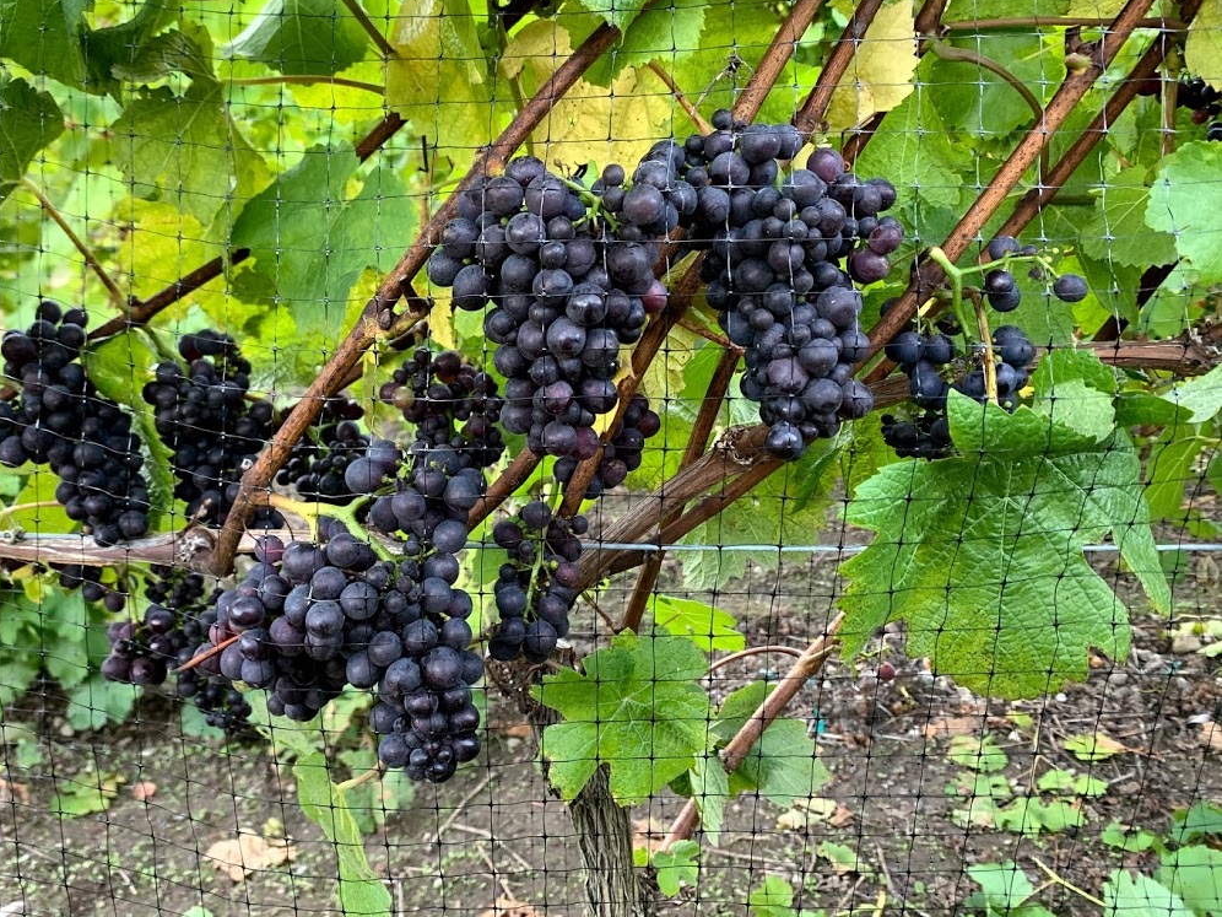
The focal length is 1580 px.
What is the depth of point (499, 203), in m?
0.574
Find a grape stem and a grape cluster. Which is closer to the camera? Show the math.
Grape stem: pixel (328, 512), depth ≈ 64.2 cm
Grape cluster: pixel (793, 275), depth ≈ 58.0 cm
Depths: 58.0 < 64.2
Closer: grape cluster
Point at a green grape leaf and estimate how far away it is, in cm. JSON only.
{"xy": [1004, 553], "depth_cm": 64.0}
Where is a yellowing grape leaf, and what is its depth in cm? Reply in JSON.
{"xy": [441, 68], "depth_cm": 71.9}
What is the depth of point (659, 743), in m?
0.731
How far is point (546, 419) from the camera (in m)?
0.596
